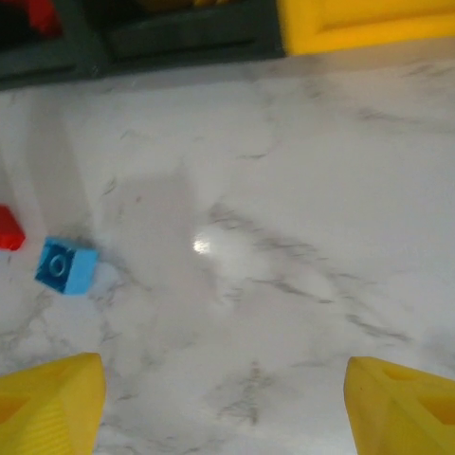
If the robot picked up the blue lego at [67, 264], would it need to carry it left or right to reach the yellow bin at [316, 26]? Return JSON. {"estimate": "right"}
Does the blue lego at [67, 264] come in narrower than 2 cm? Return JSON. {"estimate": false}
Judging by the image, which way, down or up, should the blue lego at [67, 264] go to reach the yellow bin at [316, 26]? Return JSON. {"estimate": "up"}
